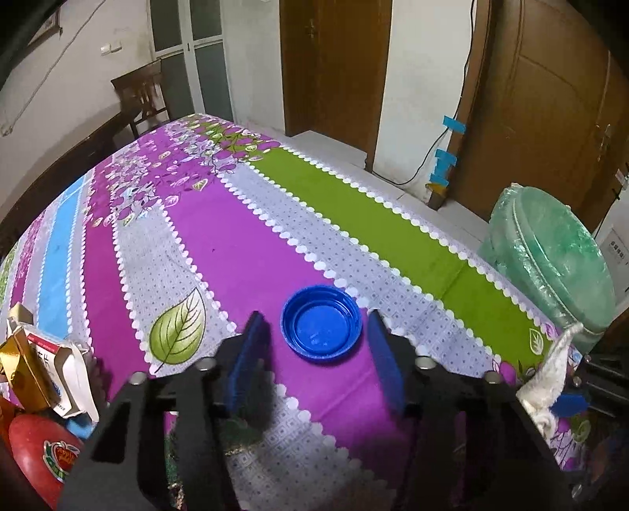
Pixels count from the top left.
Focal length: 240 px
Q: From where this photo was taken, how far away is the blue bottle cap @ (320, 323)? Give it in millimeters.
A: 120 millimeters
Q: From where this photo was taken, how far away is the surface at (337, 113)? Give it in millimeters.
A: 1627 millimeters
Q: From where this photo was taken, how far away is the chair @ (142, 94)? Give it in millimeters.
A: 1110 millimeters
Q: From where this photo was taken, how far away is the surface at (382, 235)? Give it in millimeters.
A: 154 millimeters
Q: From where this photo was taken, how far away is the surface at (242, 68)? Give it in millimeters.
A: 1631 millimeters
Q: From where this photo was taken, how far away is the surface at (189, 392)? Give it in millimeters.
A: 60 millimeters
